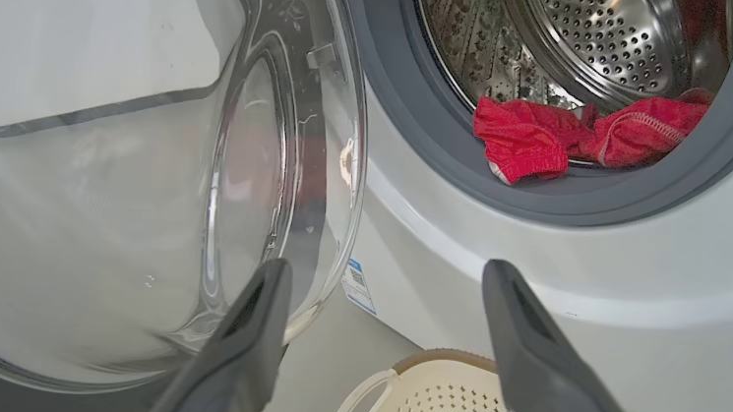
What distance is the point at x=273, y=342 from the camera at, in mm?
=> 91 mm
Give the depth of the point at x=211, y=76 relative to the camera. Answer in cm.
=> 24.6 cm
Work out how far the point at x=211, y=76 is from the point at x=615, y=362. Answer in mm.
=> 383 mm
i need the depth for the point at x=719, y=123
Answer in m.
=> 0.269 m
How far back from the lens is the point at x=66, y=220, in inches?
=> 8.0 in
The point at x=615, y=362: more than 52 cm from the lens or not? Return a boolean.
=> false
